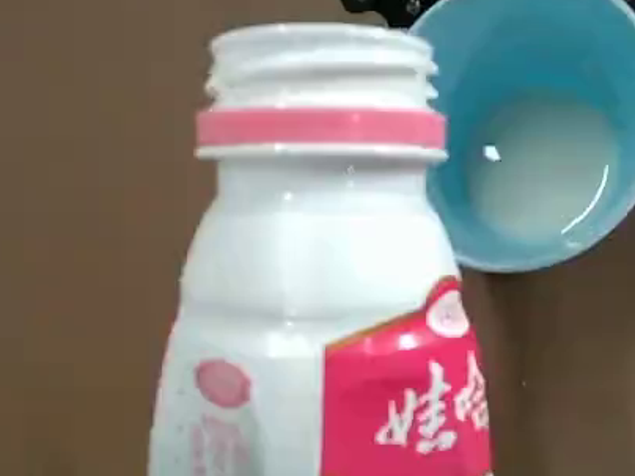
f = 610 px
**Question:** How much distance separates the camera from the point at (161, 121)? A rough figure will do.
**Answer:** 0.31 m

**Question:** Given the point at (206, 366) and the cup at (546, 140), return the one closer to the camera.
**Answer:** the point at (206, 366)

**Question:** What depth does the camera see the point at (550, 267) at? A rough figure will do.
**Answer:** 0.23 m

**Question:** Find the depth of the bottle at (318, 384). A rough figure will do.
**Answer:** 0.08 m

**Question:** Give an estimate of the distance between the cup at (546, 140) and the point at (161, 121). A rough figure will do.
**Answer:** 0.18 m

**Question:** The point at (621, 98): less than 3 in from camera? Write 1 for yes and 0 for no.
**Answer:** 0

